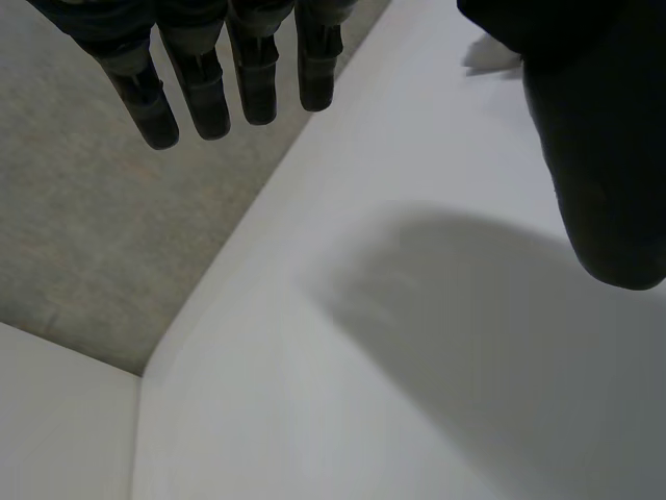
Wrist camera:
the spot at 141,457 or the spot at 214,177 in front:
the spot at 141,457
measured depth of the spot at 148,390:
51.9 cm
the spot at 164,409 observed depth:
42.5 cm
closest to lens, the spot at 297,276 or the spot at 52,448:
the spot at 297,276
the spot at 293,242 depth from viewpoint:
37.7 cm
